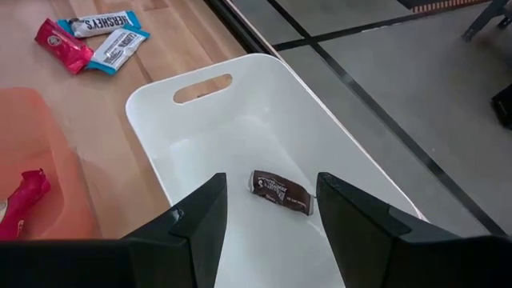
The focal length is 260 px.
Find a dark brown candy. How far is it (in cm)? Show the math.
Location: (273, 187)
Endpoints: (252, 179), (312, 203)
Span in pixels = √((312 − 252)² + (203 − 179)²) = 65 px
True span ≈ 6.0 cm
Distance = focal length × true span / span in pixels = 260 × 6.0 / 65 = 24.0 cm
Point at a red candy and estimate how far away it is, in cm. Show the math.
Location: (68, 49)
Endpoints: (55, 56), (70, 36)
Span in pixels = √((70 − 55)² + (56 − 36)²) = 25 px
True span ≈ 2.8 cm
Distance = focal length × true span / span in pixels = 260 × 2.8 / 25 = 29.1 cm
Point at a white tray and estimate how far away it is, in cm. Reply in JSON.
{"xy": [260, 126], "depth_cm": 28.8}
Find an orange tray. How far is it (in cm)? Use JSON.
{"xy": [34, 148], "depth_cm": 23.1}
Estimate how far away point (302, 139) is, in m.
0.248
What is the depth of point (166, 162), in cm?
24.9
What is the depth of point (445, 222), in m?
1.244
